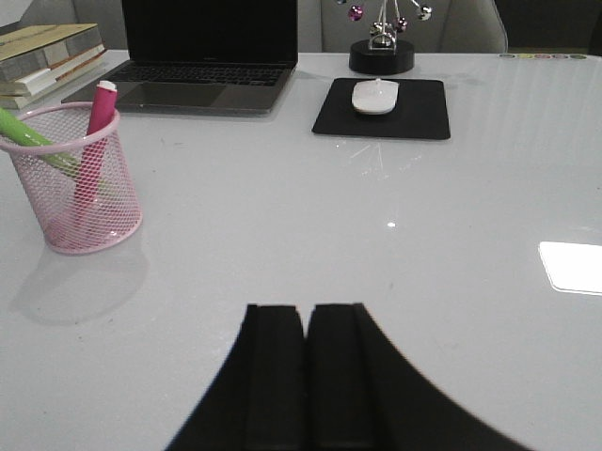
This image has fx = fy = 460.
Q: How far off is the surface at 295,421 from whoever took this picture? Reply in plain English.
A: The surface at 295,421 lies at roughly 7.6cm from the camera.
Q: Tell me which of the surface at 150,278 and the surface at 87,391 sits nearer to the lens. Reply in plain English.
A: Between the surface at 87,391 and the surface at 150,278, the nearer to the camera turns out to be the surface at 87,391.
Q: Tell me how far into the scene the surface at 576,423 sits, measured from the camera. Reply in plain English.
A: The picture puts the surface at 576,423 at a depth of 25.3cm.
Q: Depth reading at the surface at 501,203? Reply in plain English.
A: The range from the camera to the surface at 501,203 is 43.0cm.
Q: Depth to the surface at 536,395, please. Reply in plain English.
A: From where the picture was taken, the surface at 536,395 is about 26.8cm away.
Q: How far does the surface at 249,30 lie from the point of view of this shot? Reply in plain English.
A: The z-distance from the camera to the surface at 249,30 is 76.9cm.
